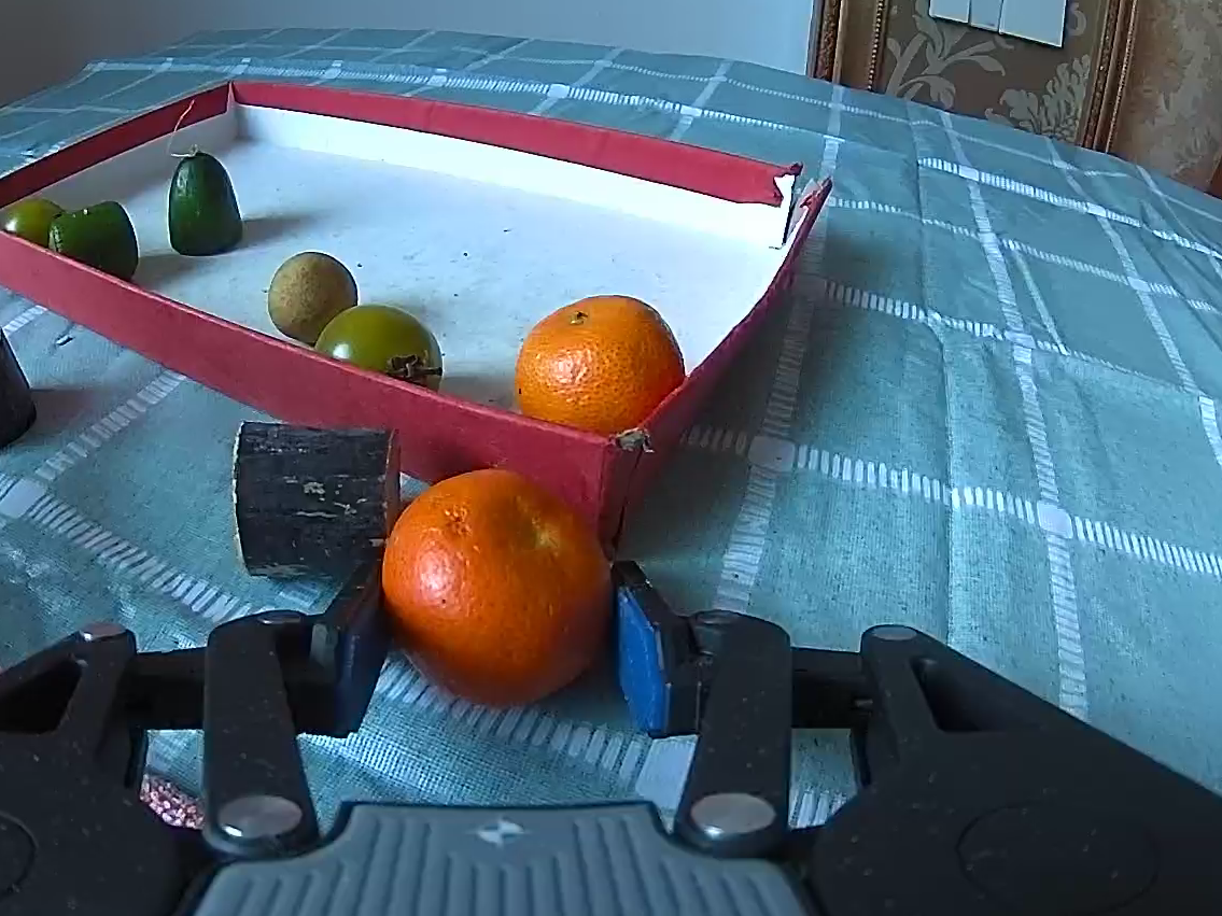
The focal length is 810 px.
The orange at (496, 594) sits 116 millimetres from the camera.
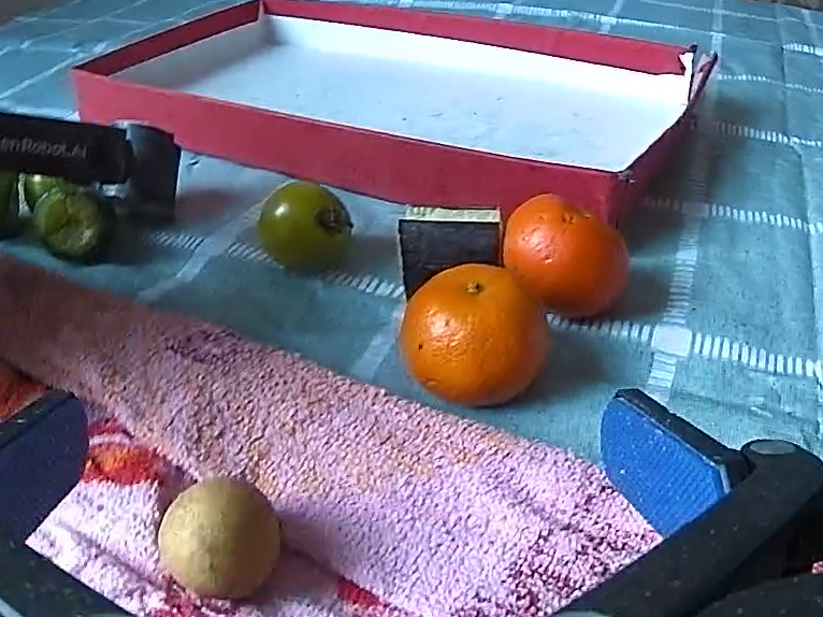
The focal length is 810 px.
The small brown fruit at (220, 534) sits 166 millimetres from the camera.
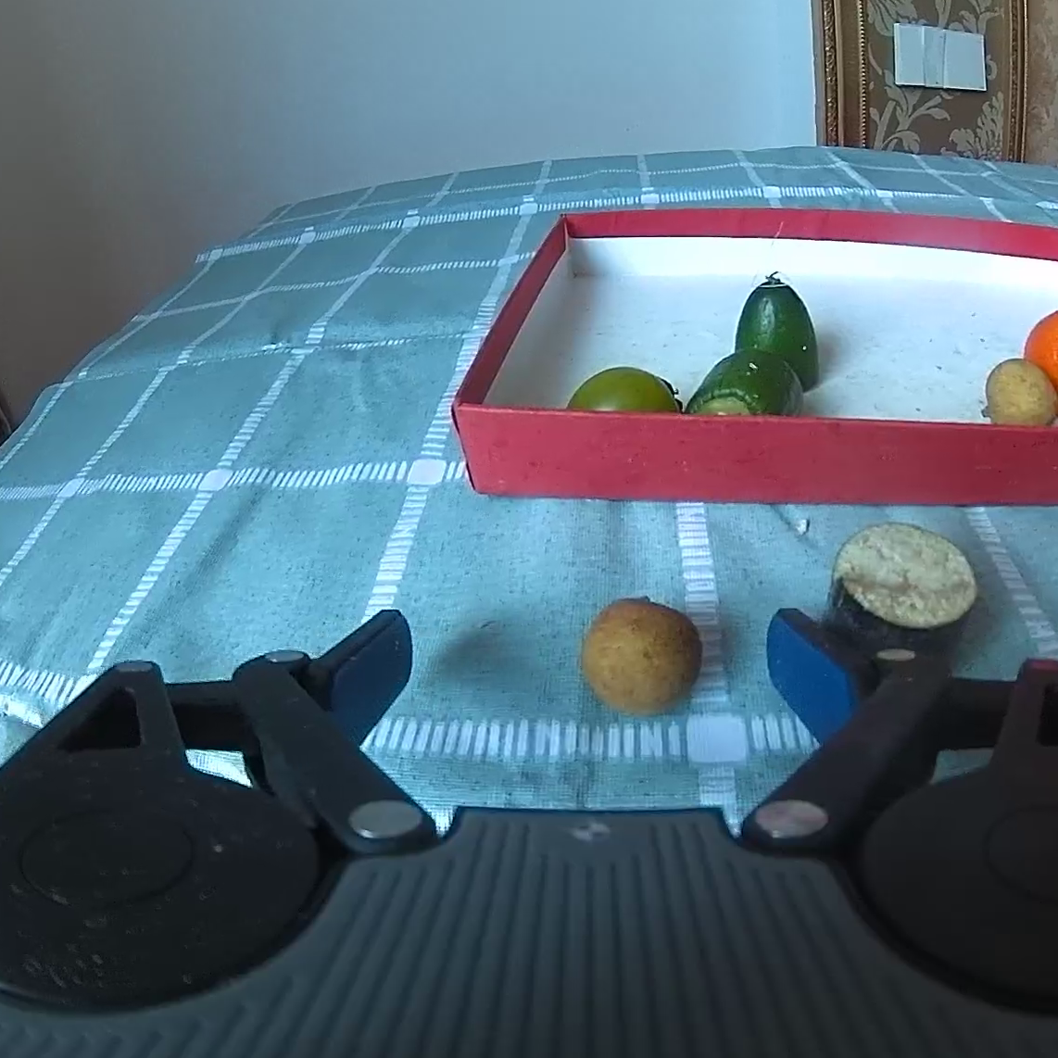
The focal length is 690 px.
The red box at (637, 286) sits 335 millimetres from the camera.
